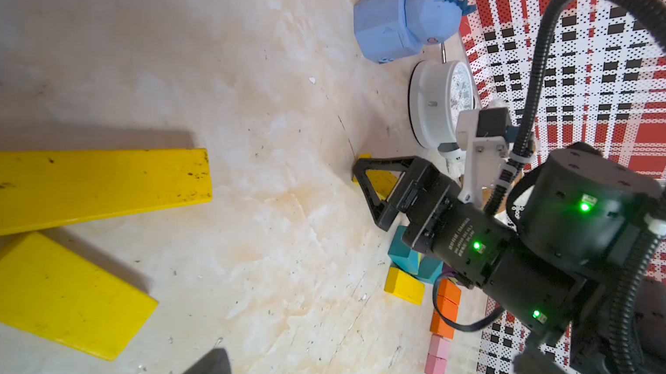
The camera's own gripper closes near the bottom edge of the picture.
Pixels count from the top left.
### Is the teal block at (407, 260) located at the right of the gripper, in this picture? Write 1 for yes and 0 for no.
1

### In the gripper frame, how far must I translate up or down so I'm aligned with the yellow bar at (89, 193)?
Shift 3.1 centimetres up.

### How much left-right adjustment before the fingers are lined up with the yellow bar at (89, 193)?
Probably 12.6 centimetres left.

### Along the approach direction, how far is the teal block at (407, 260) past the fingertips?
About 22.9 centimetres along the axis.

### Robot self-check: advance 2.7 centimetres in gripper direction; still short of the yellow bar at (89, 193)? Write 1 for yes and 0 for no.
1

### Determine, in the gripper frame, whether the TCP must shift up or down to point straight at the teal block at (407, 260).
Move down.

